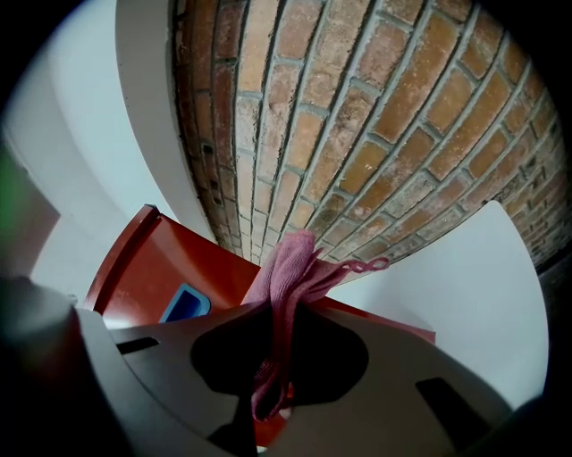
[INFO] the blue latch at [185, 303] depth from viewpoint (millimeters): 103
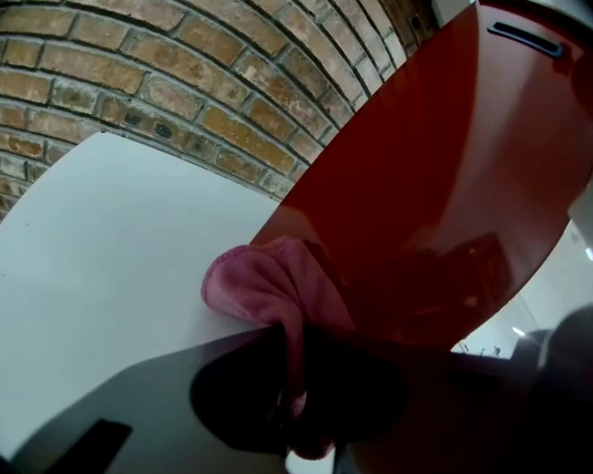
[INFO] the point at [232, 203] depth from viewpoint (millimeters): 324
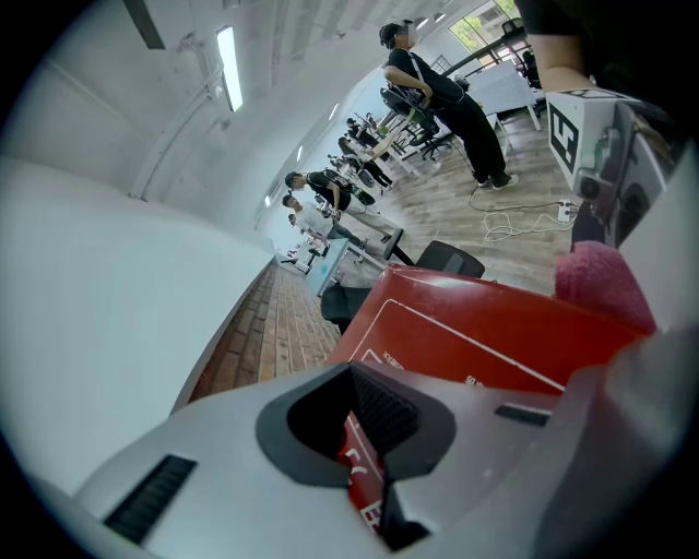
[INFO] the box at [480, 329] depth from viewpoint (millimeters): 71
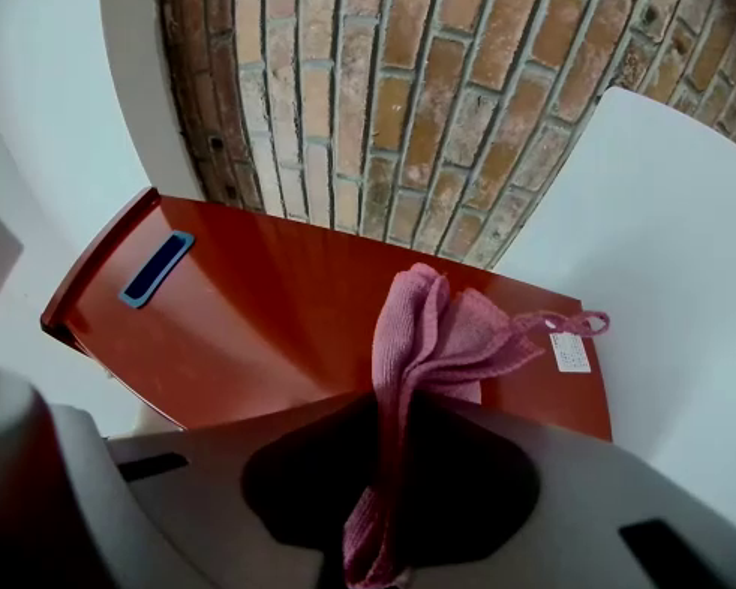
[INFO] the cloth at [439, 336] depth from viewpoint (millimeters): 111
